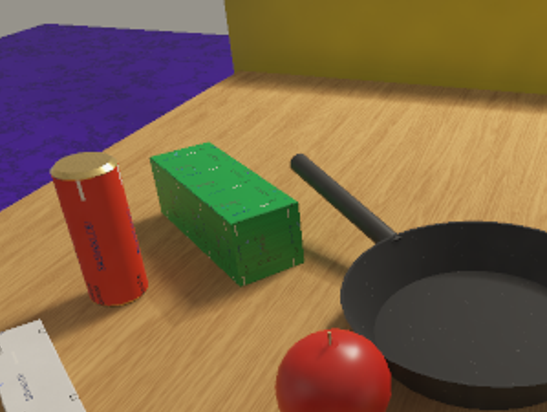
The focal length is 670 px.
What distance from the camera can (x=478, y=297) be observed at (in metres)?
0.587

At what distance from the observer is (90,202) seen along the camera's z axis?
59.4 cm

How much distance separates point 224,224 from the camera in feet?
2.086

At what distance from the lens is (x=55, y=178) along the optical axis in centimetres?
59.3

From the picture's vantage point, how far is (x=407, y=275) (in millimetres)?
619

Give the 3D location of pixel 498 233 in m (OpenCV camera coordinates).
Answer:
(0.216, 0.025, 0.622)

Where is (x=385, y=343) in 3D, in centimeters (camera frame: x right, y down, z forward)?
(9.2, 11.4, 54.4)

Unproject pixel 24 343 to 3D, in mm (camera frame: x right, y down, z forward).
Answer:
(-189, 107, 546)

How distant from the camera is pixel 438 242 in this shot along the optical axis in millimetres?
631

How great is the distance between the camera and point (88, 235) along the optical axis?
1.995 feet

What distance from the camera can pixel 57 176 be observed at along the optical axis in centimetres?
59.1

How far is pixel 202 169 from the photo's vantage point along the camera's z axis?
738 millimetres
